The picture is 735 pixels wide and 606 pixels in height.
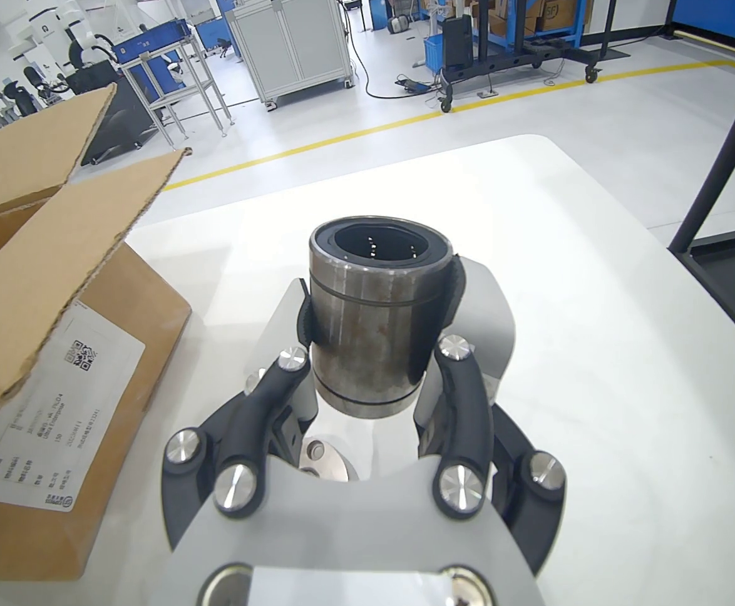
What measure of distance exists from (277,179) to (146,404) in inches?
73.85

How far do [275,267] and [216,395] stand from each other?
0.149 meters

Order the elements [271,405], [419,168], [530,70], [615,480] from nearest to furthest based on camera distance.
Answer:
[271,405], [615,480], [419,168], [530,70]

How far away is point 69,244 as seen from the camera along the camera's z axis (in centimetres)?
13.8

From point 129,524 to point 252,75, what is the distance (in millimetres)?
3512

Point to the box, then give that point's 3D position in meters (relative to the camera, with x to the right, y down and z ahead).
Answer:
(66,332), at (-0.211, 0.021, 0.196)

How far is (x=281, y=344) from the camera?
99 millimetres

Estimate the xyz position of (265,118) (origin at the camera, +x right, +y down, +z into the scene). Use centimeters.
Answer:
(-102.2, -180.4, 276.8)

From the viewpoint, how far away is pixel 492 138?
1.587 m

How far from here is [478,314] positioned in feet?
0.307

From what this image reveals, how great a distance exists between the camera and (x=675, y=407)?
187 millimetres

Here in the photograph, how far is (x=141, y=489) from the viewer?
0.735 ft

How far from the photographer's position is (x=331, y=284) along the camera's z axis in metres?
0.101

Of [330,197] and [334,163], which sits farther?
[334,163]

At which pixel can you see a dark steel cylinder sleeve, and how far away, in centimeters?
(377, 322), 10.1 centimeters

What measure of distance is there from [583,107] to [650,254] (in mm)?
2035

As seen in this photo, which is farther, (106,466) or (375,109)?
(375,109)

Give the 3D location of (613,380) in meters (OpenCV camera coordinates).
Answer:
(0.170, 0.054, 0.205)

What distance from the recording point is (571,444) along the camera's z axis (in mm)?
190
